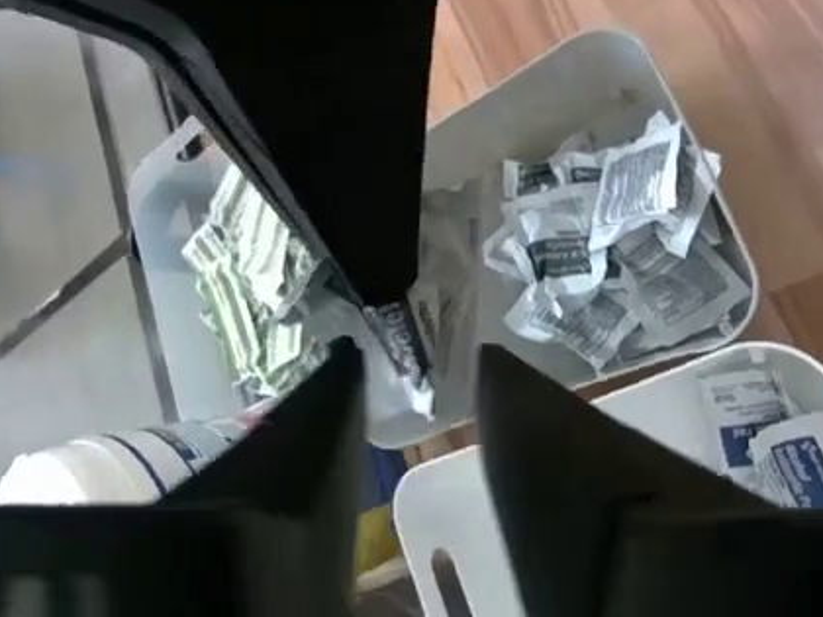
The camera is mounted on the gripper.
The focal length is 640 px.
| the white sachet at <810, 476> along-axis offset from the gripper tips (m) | 0.121 |
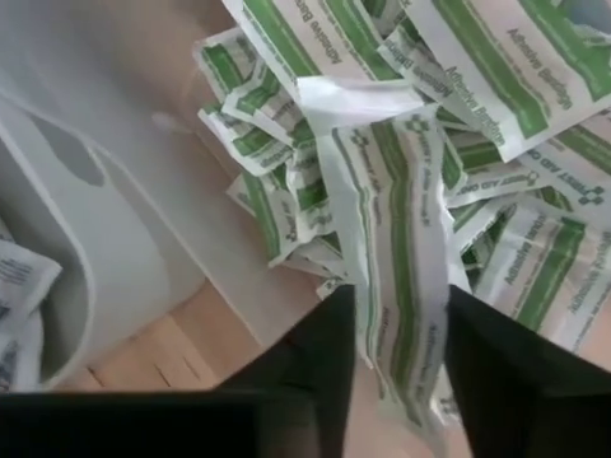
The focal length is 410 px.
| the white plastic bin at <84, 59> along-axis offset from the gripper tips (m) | 0.083 |
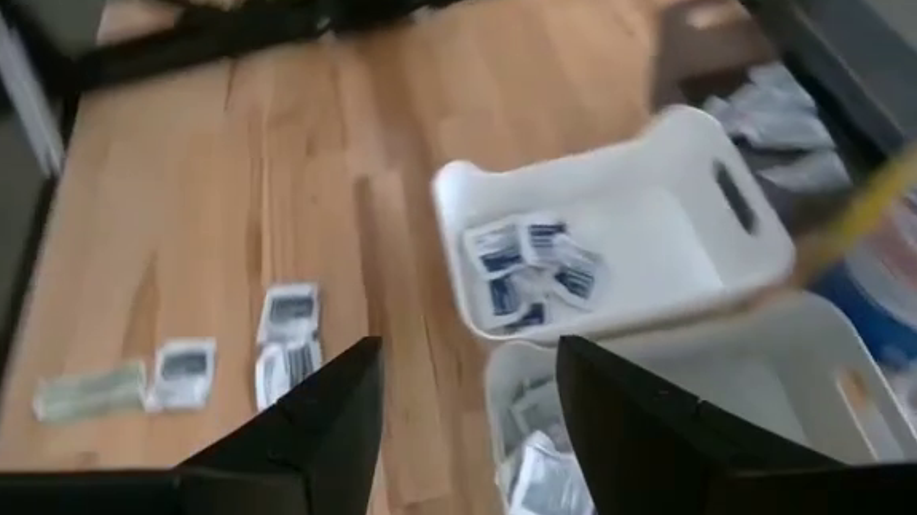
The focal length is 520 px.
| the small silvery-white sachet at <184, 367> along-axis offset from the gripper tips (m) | 0.256 |
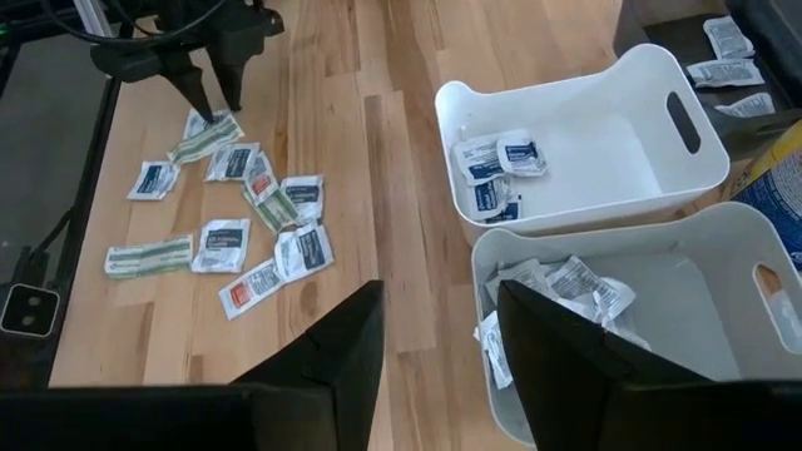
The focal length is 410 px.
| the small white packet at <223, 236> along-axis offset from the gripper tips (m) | 0.277 |
